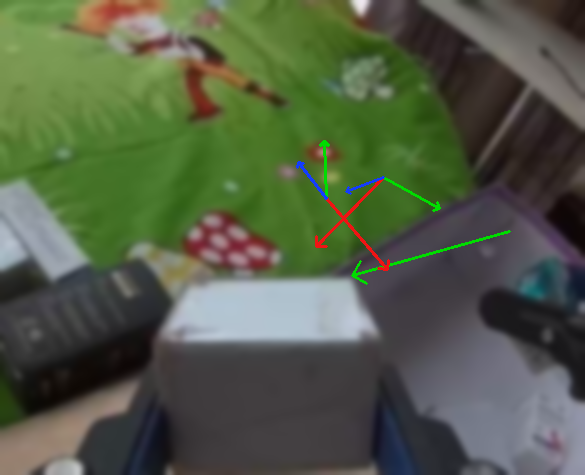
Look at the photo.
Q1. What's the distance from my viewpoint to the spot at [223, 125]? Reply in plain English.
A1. The z-distance from the camera to the spot at [223, 125] is 16.5 in.

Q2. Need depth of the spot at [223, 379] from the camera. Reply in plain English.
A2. The spot at [223, 379] appears at a camera distance of 3.9 in.

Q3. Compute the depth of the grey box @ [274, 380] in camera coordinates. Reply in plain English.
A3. In this image, the depth of the grey box @ [274, 380] is roughly 3.9 in.

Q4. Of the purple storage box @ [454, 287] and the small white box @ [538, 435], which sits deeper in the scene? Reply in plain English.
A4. Out of the purple storage box @ [454, 287] and the small white box @ [538, 435], the one further from the camera is the purple storage box.

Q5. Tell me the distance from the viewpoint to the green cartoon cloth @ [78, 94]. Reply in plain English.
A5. The distance from the camera to the green cartoon cloth @ [78, 94] is 15.3 in.

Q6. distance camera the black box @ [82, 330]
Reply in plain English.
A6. The black box @ [82, 330] is at a depth of 8.2 in.

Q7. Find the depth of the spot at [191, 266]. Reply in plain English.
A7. From where the picture was taken, the spot at [191, 266] is about 12.1 in away.

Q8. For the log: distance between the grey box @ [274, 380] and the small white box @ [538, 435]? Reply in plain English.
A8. The direct distance between the grey box @ [274, 380] and the small white box @ [538, 435] works out to 15.5 in.

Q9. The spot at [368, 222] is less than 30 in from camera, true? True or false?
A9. true

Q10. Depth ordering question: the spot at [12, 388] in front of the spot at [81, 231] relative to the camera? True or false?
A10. true

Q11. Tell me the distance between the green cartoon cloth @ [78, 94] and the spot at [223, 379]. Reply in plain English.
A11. The straight-line distance between the green cartoon cloth @ [78, 94] and the spot at [223, 379] is 14.3 in.

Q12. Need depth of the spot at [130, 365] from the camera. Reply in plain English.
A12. The distance from the camera to the spot at [130, 365] is 9.2 in.

